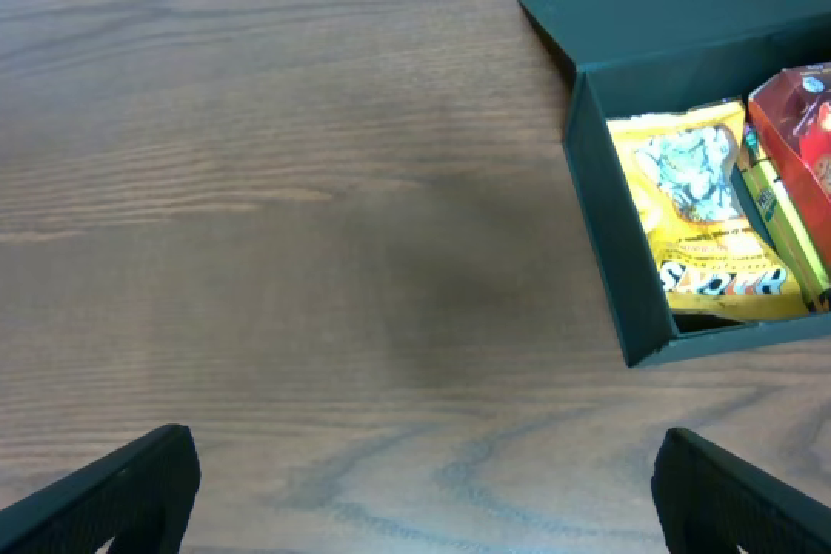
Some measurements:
Q1. How far must I translate sideways so my jaws align with the lid at (604,31) in mm? No need to be exact.
A1. right: 127

Q2. What's the approach distance from the fingertips to the lid at (604,31) in mm? No need to be exact. Number only.
A2. 316

Q3. teleop check: sideways distance from claw to the yellow packet at (727,279) in mm? No need to be exact.
A3. right: 187

Q4. In this picture, how far from the camera is the yellow packet at (727,279) in mm? No need to be exact. Number only.
A4. 304

Q5. how much up/down does the arm need to go, in the tool frame, to face the lid at (604,31) straight on
Report lengths in mm. No need to be exact.
A5. up: 75

